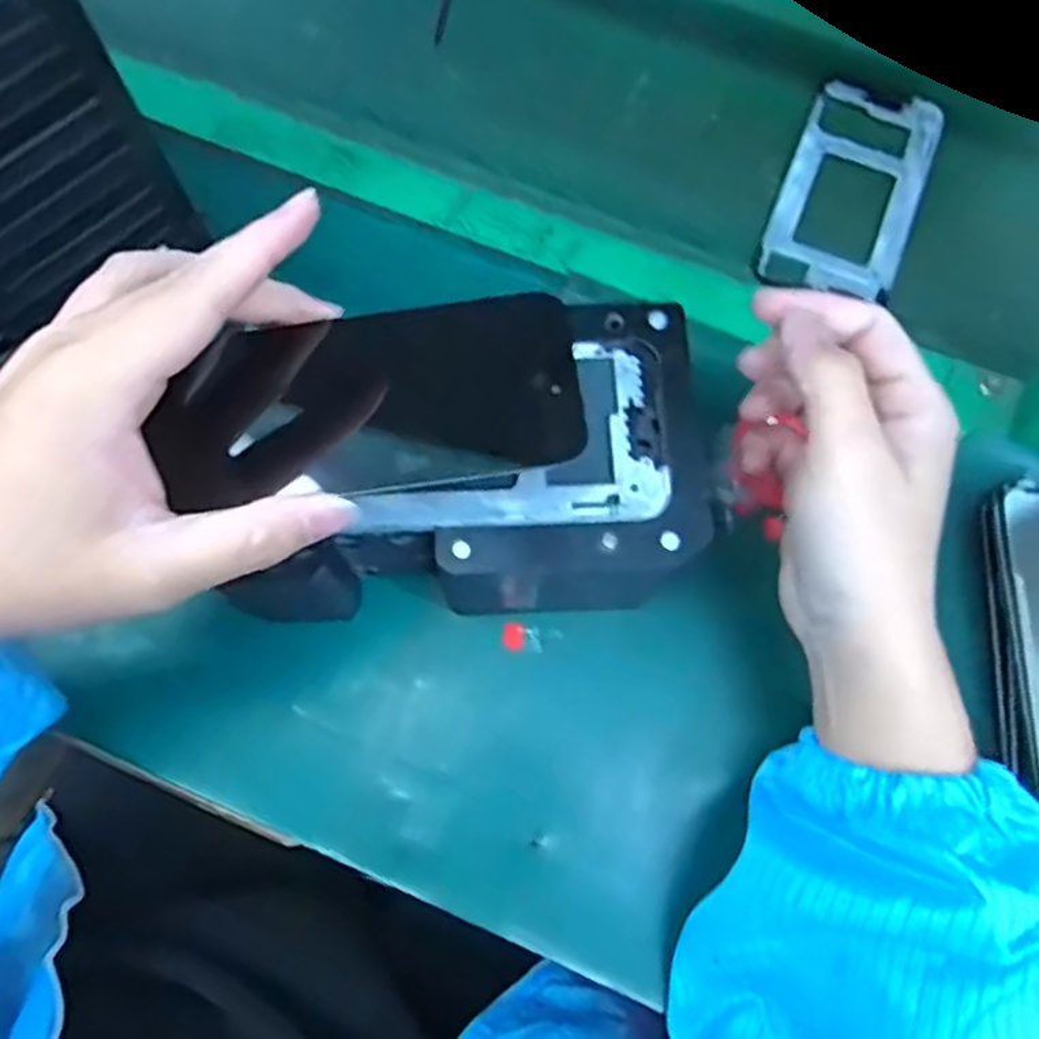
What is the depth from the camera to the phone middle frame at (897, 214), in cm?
45.4
